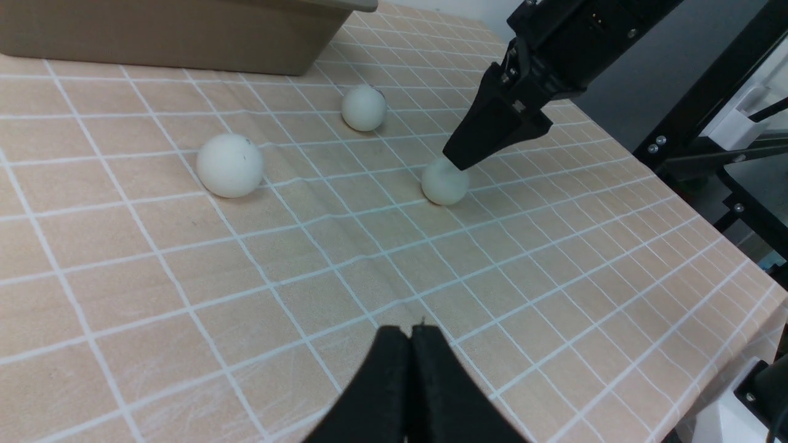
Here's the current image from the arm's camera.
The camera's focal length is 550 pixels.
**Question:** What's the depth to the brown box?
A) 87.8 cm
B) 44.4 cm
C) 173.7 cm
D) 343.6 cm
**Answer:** B) 44.4 cm

